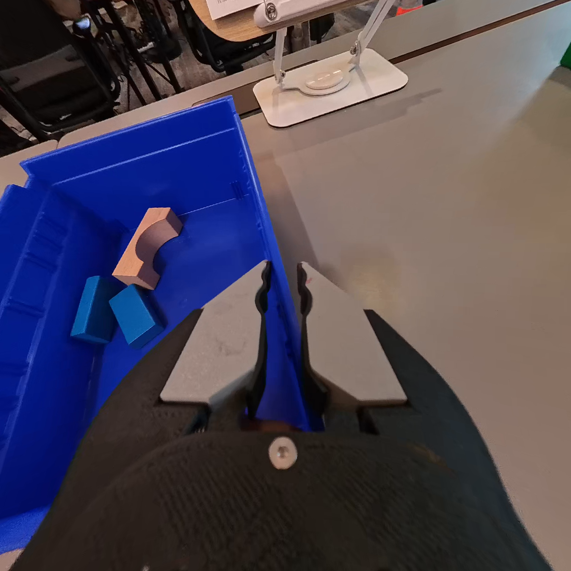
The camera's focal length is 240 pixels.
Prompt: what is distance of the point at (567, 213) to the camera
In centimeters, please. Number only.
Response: 22.3

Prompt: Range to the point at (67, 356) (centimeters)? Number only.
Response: 20.4

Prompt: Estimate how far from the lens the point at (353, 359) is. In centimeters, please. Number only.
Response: 7.5

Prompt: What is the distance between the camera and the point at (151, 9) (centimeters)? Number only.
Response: 255.6

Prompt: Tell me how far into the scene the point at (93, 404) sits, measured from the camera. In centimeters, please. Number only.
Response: 20.5

